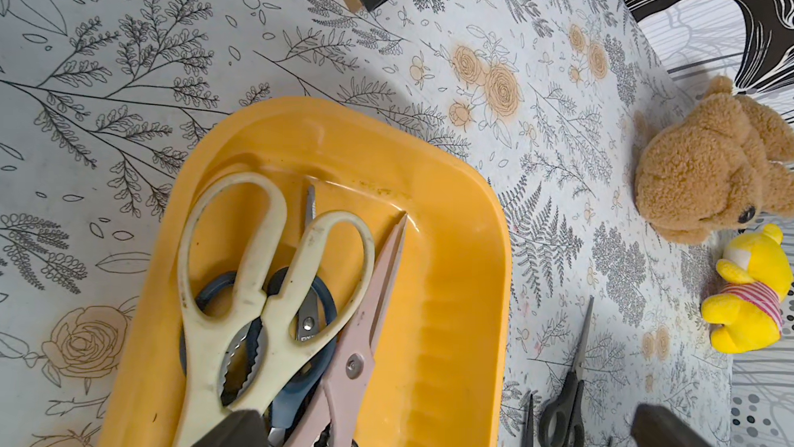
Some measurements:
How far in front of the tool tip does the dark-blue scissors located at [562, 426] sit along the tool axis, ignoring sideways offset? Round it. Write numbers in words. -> sixteen centimetres
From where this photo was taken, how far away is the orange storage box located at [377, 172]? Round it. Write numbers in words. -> twenty-two centimetres
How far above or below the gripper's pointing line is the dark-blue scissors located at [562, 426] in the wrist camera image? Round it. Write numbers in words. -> twenty-two centimetres down
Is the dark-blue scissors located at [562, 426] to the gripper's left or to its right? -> right
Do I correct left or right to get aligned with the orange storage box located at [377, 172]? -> left
